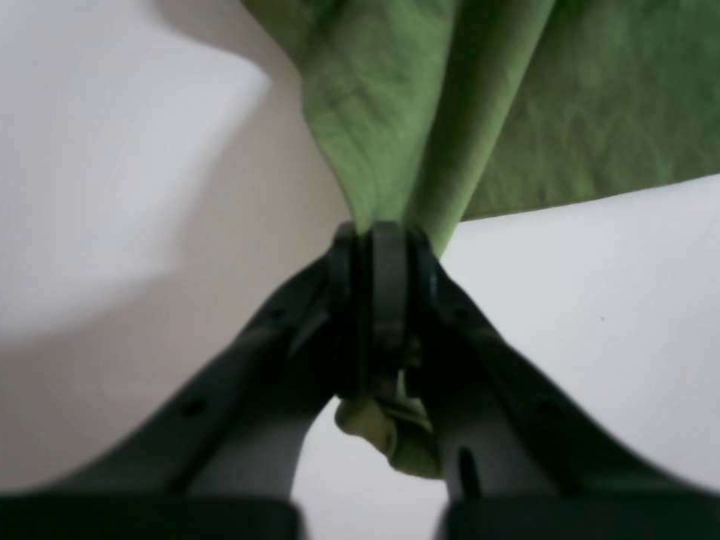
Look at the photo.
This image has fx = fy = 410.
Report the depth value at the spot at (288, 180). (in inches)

6.6

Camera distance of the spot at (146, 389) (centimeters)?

18.7

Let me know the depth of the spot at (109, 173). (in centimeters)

17.9

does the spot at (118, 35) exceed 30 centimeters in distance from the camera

no

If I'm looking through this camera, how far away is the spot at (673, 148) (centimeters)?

14.3

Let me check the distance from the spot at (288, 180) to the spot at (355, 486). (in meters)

0.133

